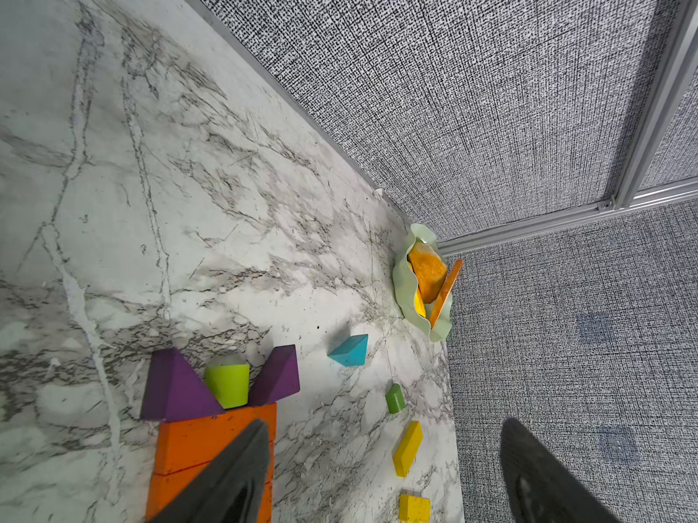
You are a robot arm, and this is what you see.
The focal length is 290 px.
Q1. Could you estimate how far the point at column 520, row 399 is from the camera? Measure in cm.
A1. 65.3 centimeters.

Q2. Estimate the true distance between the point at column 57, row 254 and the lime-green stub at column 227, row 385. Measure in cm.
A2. 12.7 centimeters.

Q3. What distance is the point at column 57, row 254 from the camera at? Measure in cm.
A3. 18.4 centimeters.

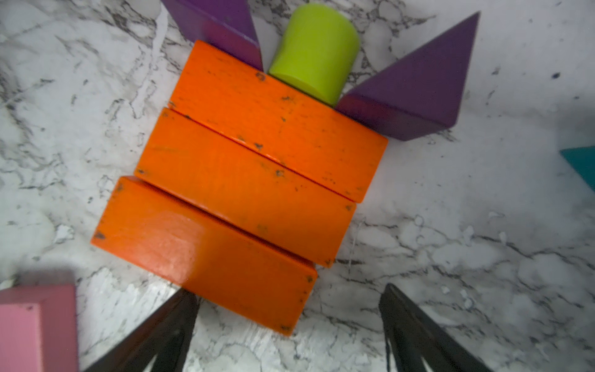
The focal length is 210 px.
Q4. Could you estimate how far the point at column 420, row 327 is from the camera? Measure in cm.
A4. 7.1 centimeters.

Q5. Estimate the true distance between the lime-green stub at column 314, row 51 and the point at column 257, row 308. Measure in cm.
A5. 10.0 centimeters.

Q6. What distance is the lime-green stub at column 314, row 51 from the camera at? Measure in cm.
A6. 8.4 centimeters.

